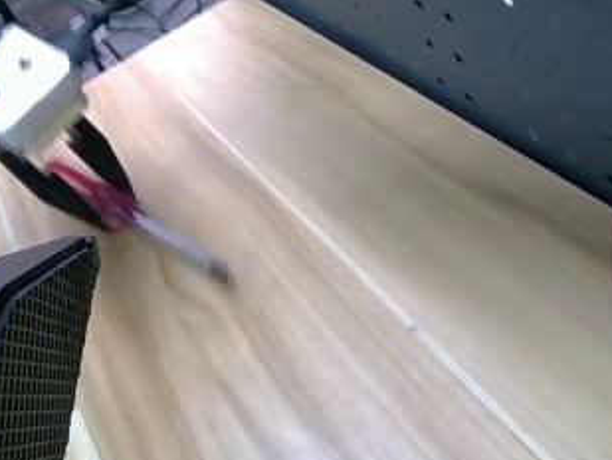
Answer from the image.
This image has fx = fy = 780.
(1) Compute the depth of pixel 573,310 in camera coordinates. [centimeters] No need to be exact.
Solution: Close to 30 cm.
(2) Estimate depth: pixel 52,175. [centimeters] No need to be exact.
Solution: It's about 43 cm away.
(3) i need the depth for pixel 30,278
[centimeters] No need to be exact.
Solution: 9 cm or so.
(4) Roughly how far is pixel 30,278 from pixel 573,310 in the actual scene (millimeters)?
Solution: Looks like 258 mm.
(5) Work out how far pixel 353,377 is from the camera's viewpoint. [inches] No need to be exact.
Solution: Pixel 353,377 sits about 12 in away.
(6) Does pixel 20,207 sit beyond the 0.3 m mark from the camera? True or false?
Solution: True.
